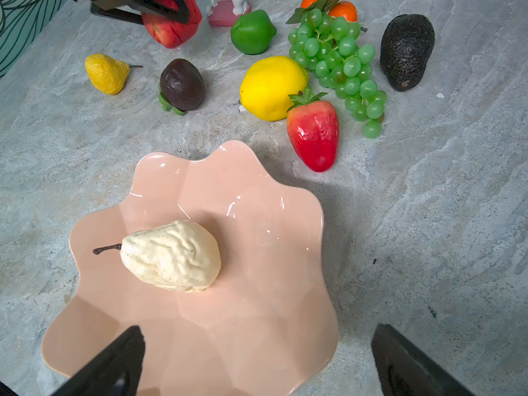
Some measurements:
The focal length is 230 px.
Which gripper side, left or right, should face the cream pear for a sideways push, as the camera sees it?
Left.
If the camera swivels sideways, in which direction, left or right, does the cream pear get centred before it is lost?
Left.
